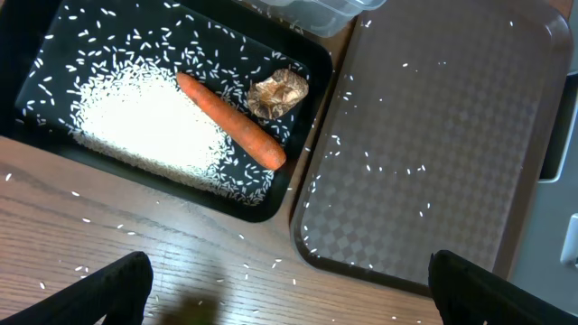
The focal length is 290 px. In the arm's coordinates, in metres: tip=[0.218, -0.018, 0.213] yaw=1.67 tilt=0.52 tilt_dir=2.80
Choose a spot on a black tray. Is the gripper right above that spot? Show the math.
Black tray: pixel (27, 23)
Where the gripper would land: (240, 195)
Gap right in the image ≈ -0.188 m
Gap up in the image ≈ 0.154 m
Image right, in the arm's axes = (cos(yaw), sin(yaw)) = (cos(1.67), sin(1.67)) = (-0.099, 0.995)
Image up, in the arm's axes = (-sin(yaw), cos(yaw)) = (-0.995, -0.099)
Move = gap right × image right + gap up × image up = -0.188 × (-0.099, 0.995) + 0.154 × (-0.995, -0.099) = (-0.135, -0.202) m
Goal = tip + move = (0.218, -0.018) + (-0.135, -0.202) = (0.083, -0.220) m
Distance to move = √((-0.135)² + (-0.202)²) = 0.243 m
Lined up (within 0.02 m)? 0.243 ≥ 0.02, so no
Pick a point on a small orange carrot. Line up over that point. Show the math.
Small orange carrot: pixel (256, 141)
Where the gripper would land: (240, 195)
Gap right in the image ≈ 0.013 m
Gap up in the image ≈ 0.057 m
Image right, in the arm's axes = (cos(yaw), sin(yaw)) = (cos(1.67), sin(1.67)) = (-0.099, 0.995)
Image up, in the arm's axes = (-sin(yaw), cos(yaw)) = (-0.995, -0.099)
Move = gap right × image right + gap up × image up = 0.013 × (-0.099, 0.995) + 0.057 × (-0.995, -0.099) = (-0.058, 0.007) m
Goal = tip + move = (0.218, -0.018) + (-0.058, 0.007) = (0.160, -0.011) m
Distance to move = √((-0.058)² + 0.007²) = 0.058 m
Lined up to begin with (within 0.02 m)? 0.058 ≥ 0.02, so no
